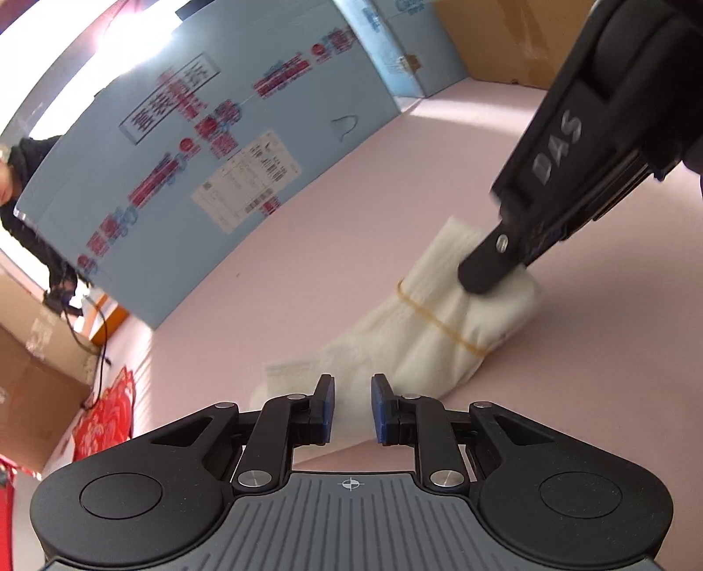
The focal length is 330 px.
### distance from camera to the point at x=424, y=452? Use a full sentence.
Measured from the camera, the point at x=424, y=452 is 71 mm away.

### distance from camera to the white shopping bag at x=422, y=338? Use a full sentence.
Measured from the camera, the white shopping bag at x=422, y=338 is 157 mm away.

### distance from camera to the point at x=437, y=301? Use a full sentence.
Measured from the camera, the point at x=437, y=301 is 155 mm away.

